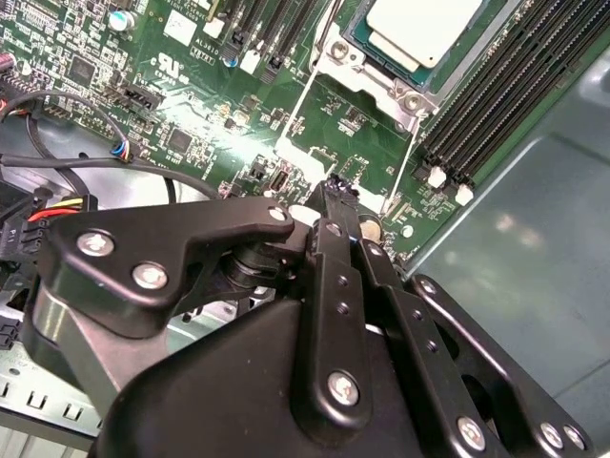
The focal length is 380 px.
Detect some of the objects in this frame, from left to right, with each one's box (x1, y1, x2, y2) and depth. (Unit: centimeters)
1. green motherboard: [0, 0, 610, 260]; 19.3 cm
2. black cable: [0, 91, 128, 142]; 19.0 cm
3. black cable: [26, 114, 91, 197]; 20.4 cm
4. black cable: [164, 177, 177, 204]; 22.9 cm
5. black RAM slot: [221, 0, 269, 61]; 17.5 cm
6. black RAM slot: [261, 0, 319, 84]; 18.8 cm
7. black RAM slot: [261, 0, 294, 47]; 18.2 cm
8. black RAM slot: [424, 0, 560, 153]; 19.0 cm
9. black RAM slot: [437, 2, 575, 167]; 19.5 cm
10. black RAM slot: [446, 0, 603, 170]; 19.0 cm

